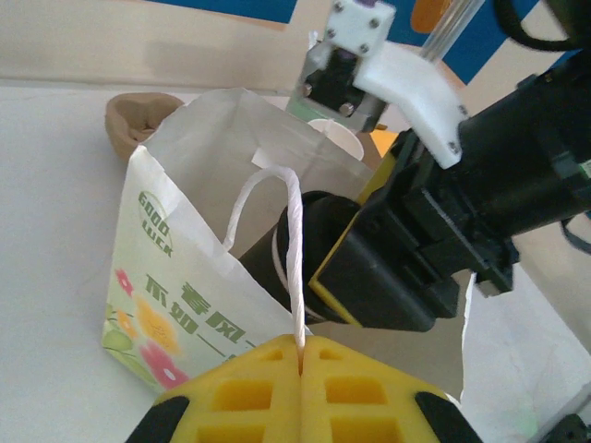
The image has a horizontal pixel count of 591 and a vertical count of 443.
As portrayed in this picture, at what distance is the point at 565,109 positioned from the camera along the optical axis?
123mm

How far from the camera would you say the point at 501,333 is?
23.13 inches

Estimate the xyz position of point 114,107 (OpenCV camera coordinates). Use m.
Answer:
(-0.231, -0.144, 0.458)

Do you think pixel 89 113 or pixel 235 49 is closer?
pixel 89 113

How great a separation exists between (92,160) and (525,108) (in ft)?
1.680

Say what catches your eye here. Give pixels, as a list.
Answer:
- cord handle (294,231)
- paper bag (185,175)

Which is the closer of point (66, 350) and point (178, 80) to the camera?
point (66, 350)

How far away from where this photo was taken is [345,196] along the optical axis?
0.272m

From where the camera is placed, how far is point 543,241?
739 millimetres

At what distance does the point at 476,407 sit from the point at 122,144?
1.879ft

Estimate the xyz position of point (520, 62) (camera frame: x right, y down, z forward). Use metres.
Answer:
(0.457, -0.323, 0.732)

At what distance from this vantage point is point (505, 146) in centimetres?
13.6

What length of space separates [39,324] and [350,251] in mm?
357

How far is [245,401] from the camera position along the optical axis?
0.073 m

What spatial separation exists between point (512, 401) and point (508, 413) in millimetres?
22

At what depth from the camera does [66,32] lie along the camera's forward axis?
1.723 feet

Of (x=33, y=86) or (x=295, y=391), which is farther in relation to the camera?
(x=33, y=86)

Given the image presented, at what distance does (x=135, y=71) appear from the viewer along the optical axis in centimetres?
61.8
